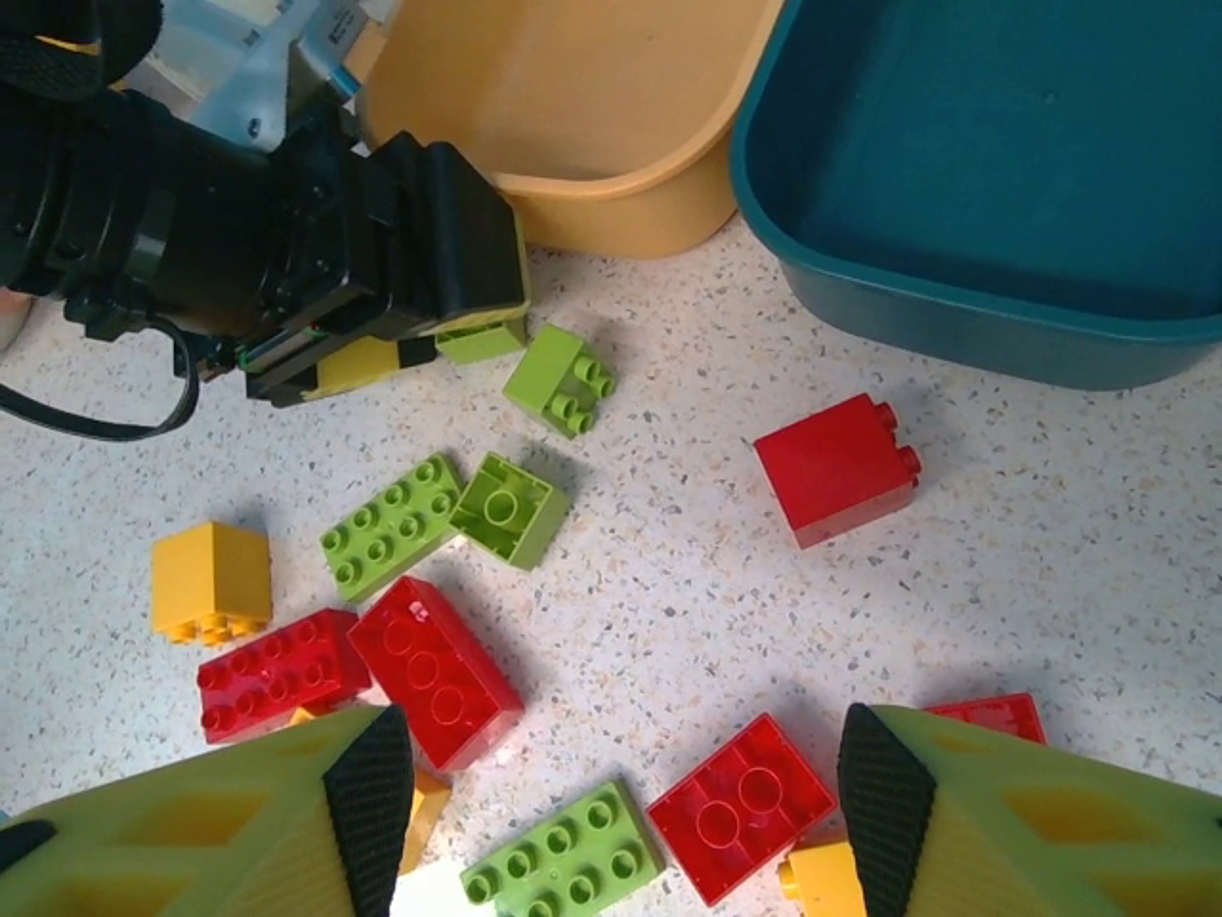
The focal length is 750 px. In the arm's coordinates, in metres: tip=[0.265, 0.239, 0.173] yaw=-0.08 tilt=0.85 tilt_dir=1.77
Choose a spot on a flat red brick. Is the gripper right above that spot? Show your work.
Flat red brick: at (736, 812)
Where the gripper would land: (771, 740)
Offset right in the picture: about -0.011 m
Offset up in the picture: about -0.020 m
Picture right, in the arm's axes = (cos(yaw), sin(yaw)) = (cos(-0.08), sin(-0.08)) = (0.997, -0.080)
Picture up, in the arm's axes = (-sin(yaw), cos(yaw)) = (0.080, 0.997)
Move = offset right * picture right + offset up * picture up = -0.011 * (0.997, -0.080) + (-0.020) * (0.080, 0.997) = (-0.013, -0.019) m
Target = tip + move = (0.265, 0.239) + (-0.013, -0.019) = (0.252, 0.220) m
Length of the move = sqrt((-0.013)^2 + (-0.019)^2) = 0.023 m
Lined up (within 0.02 m)? 0.023 >= 0.02, so no
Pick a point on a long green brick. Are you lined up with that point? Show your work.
Long green brick: at (564, 870)
Where the gripper would land: (771, 740)
Offset right in the picture: about -0.070 m
Offset up in the picture: about -0.039 m
Picture right, in the arm's axes = (cos(yaw), sin(yaw)) = (cos(-0.08), sin(-0.08)) = (0.997, -0.080)
Picture up, in the arm's axes = (-sin(yaw), cos(yaw)) = (0.080, 0.997)
Move = offset right * picture right + offset up * picture up = -0.070 * (0.997, -0.080) + (-0.039) * (0.080, 0.997) = (-0.073, -0.033) m
Target = tip + move = (0.265, 0.239) + (-0.073, -0.033) = (0.192, 0.206) m
Length of the move = sqrt((-0.073)^2 + (-0.033)^2) = 0.080 m
Lined up (within 0.02 m)? 0.080 >= 0.02, so no
